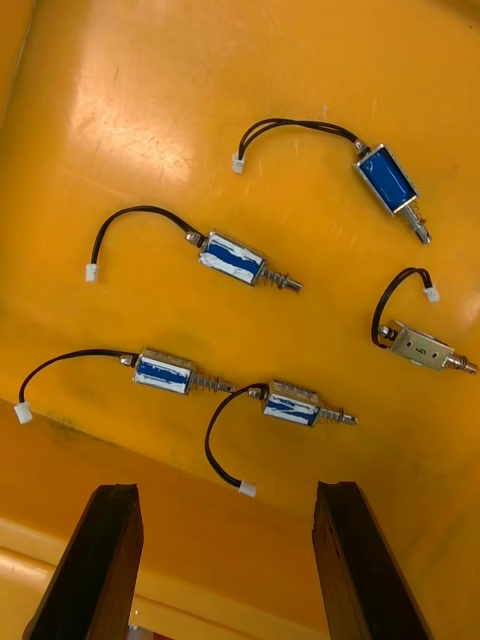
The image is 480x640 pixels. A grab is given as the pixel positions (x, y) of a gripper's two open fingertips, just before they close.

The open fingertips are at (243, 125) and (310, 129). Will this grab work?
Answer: No

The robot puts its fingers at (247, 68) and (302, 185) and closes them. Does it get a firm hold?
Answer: Yes

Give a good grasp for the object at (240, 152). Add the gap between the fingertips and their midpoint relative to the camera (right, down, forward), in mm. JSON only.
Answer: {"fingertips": [[264, 94], [289, 160]], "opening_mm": 31, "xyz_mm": [22, -85, 183]}

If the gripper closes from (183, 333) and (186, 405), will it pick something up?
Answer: Yes

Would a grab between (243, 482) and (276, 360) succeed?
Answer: Yes

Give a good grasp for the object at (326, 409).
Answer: [[214, 480], [272, 349]]

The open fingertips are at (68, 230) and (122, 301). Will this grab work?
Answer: No

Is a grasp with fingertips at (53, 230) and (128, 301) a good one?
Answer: Yes

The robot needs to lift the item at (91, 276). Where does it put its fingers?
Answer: [[68, 258], [124, 268]]

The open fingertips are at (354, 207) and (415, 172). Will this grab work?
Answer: Yes

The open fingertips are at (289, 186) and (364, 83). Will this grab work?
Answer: No

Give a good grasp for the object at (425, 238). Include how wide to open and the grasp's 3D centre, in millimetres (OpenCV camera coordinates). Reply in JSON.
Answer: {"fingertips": [[355, 215], [419, 163]], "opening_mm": 38, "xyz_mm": [75, -58, 188]}

